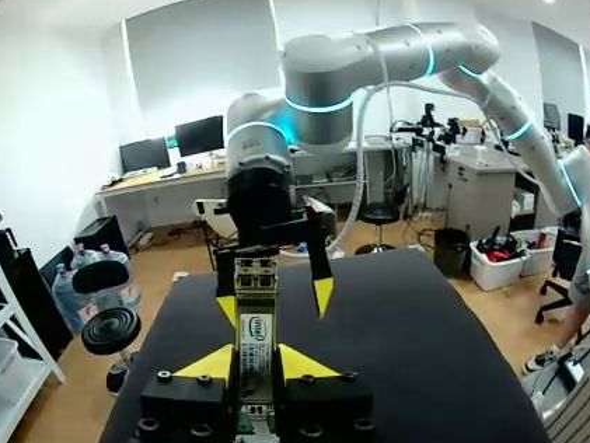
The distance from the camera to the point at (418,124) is two hundred thirty-six centimetres.
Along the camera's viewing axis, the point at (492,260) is one hundred sixty-three centimetres out.
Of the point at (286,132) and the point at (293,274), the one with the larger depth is the point at (293,274).
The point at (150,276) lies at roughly two hundred thirty-one centimetres from the camera.
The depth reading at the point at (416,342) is forty-seven centimetres.
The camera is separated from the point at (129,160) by two hundred ninety-one centimetres.
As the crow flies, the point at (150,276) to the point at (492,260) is two hundred sixty-seven centimetres.
